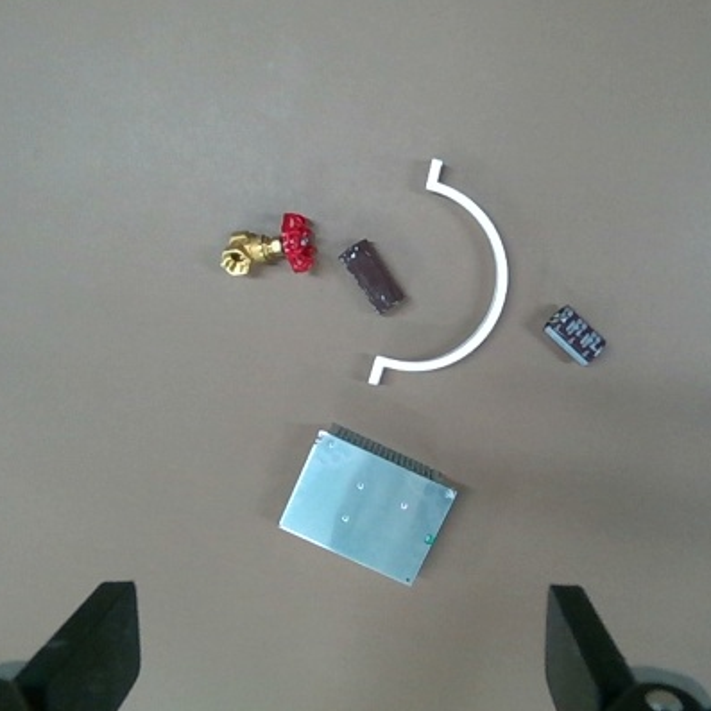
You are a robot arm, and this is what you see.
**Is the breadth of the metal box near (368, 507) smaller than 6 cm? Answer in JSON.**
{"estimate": false}

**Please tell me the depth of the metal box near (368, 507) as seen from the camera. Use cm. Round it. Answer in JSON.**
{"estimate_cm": 61}

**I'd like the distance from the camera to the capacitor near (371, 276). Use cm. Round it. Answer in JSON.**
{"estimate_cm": 59}

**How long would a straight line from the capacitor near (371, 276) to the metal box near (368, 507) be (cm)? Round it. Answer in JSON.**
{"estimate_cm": 20}

